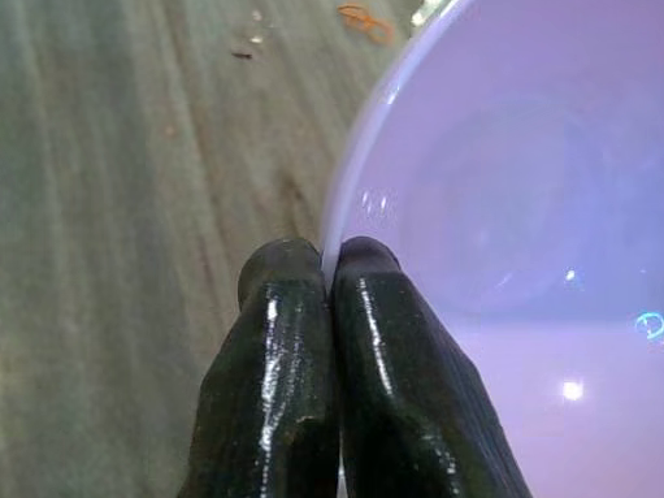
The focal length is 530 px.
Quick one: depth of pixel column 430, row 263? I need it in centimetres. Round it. 14 centimetres.
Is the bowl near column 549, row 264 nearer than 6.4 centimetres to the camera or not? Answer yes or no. No.
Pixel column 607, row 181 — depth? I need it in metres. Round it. 0.15 metres.
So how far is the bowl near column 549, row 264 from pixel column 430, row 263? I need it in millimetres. 40 millimetres.
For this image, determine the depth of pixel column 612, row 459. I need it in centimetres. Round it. 15 centimetres.
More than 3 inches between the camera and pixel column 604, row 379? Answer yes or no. Yes.
